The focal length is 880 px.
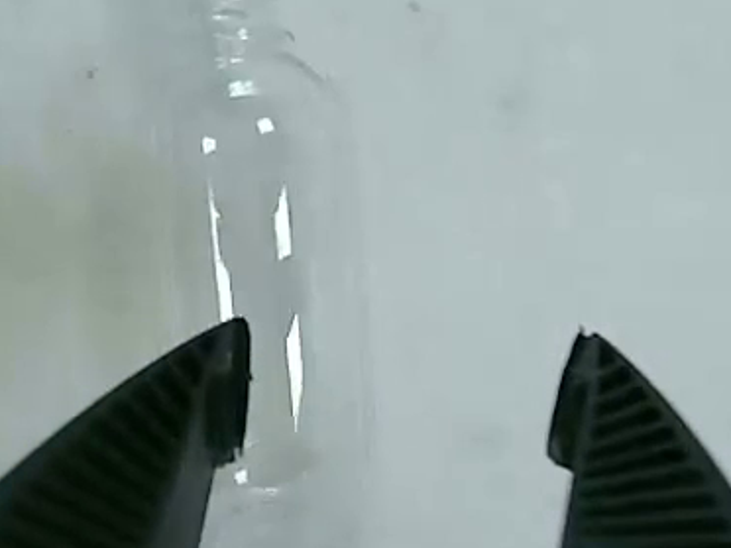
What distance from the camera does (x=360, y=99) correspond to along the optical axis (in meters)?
0.192

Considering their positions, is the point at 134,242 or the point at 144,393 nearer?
the point at 144,393

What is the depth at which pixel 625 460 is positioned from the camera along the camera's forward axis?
10.4 centimetres

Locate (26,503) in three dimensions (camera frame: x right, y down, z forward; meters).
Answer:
(-0.036, 0.024, 0.093)

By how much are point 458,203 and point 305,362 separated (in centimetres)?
4.9

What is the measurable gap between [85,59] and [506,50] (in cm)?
9.1

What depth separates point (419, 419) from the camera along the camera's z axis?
20.3cm

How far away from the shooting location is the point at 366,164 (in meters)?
0.194

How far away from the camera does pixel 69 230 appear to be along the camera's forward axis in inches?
7.13

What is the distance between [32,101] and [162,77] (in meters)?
0.027

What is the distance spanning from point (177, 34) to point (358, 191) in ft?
0.167

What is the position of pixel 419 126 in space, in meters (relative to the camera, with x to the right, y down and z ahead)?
(0.012, -0.033, 0.196)

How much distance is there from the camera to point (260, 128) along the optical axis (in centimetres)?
18.8

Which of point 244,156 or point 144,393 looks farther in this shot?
point 244,156

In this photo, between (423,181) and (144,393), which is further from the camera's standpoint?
(423,181)

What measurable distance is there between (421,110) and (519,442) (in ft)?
0.263

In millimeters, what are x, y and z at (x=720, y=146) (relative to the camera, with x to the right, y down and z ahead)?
(83, -30, 213)

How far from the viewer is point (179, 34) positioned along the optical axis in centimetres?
18.2

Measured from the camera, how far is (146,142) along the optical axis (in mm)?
183

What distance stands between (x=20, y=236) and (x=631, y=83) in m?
0.140

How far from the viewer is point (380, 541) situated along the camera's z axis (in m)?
0.204
